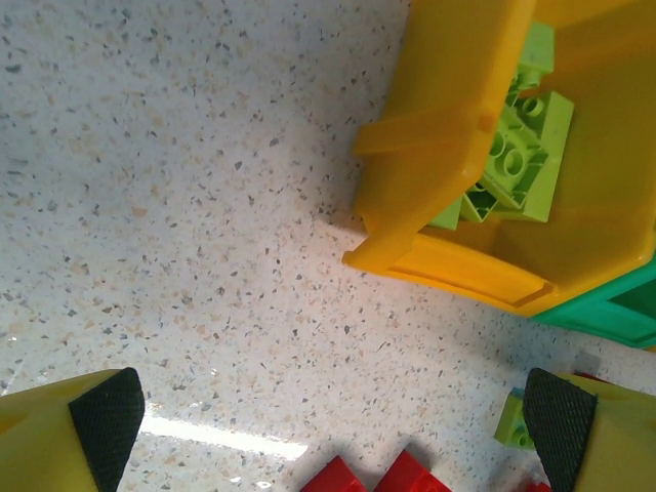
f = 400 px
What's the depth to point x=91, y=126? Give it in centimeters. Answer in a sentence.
Point x=91, y=126 sits 14.2cm from the camera.
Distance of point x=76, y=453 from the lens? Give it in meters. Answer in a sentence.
Measured from the camera, point x=76, y=453 is 0.071m away.
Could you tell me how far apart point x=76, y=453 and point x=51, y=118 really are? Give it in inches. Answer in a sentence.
Measured point to point, point x=76, y=453 and point x=51, y=118 are 4.5in apart.
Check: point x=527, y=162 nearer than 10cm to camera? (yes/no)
no
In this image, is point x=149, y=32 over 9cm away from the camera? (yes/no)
yes
